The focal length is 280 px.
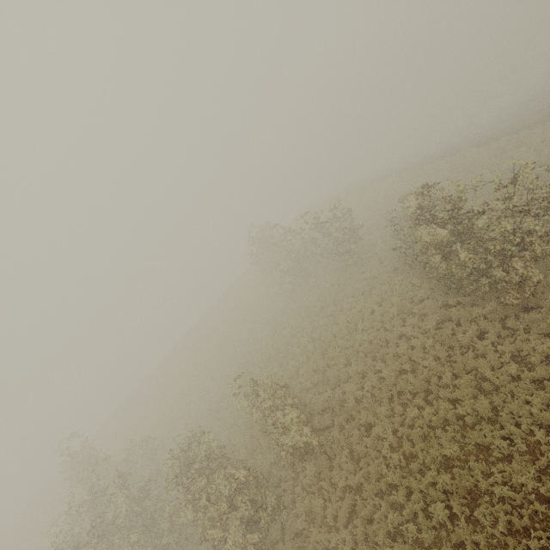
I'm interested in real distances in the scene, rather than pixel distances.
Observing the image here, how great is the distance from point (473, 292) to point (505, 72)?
34982mm

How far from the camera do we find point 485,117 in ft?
87.8

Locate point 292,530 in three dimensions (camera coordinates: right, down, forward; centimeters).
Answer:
(70, 1021, 1098)

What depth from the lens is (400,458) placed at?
10.5m

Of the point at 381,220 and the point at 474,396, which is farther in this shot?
the point at 381,220

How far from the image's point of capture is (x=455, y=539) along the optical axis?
7.82 metres

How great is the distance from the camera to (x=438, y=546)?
8188 millimetres

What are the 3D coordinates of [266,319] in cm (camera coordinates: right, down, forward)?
(-78, 425, 2639)

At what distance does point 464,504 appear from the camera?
8.47 metres

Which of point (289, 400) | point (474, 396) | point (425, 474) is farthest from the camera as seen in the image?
point (289, 400)

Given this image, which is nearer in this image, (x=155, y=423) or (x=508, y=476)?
(x=508, y=476)

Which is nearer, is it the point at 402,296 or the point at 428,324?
the point at 428,324

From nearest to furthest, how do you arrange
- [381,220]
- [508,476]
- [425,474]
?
[508,476]
[425,474]
[381,220]

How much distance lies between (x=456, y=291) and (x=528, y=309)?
109 inches

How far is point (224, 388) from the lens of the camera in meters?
22.4

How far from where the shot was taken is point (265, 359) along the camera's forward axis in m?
21.3

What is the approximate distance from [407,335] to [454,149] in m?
21.9

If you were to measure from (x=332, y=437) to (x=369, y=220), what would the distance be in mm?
19897

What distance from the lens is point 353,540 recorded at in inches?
380

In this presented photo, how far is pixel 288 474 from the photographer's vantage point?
1306cm
